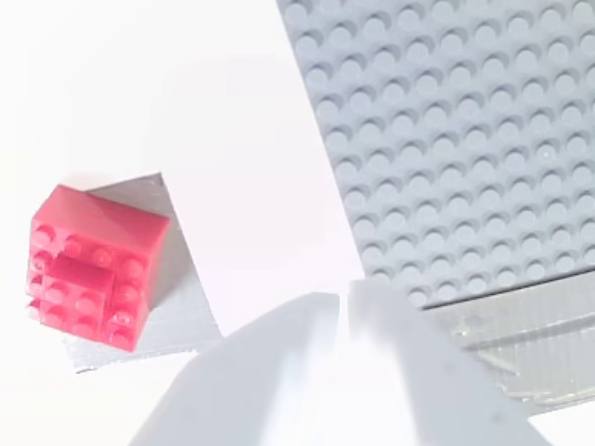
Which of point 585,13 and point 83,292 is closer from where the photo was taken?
point 585,13

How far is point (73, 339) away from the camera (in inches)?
9.58

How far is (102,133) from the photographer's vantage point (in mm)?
209

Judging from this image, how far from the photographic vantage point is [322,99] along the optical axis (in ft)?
0.649

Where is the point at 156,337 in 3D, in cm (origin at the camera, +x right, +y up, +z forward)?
(-4.1, -3.4, 23.9)

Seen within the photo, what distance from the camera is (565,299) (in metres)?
0.216

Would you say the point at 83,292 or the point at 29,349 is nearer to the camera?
the point at 83,292

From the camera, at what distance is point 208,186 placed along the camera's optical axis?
0.213m

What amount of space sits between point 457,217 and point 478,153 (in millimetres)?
18

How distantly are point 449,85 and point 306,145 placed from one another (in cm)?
3.8

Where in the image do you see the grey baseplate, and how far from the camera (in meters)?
(503, 49), 0.186 meters

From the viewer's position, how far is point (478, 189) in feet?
0.668

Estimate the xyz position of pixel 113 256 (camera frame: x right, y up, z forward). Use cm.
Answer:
(-4.5, -0.9, 20.3)

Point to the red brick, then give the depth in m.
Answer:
(99,265), 0.204 m

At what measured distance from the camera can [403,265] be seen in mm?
216

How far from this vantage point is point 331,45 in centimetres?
19.1

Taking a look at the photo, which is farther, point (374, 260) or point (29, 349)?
point (29, 349)

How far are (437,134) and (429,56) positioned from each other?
0.020 meters

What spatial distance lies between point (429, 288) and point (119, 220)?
8.2cm
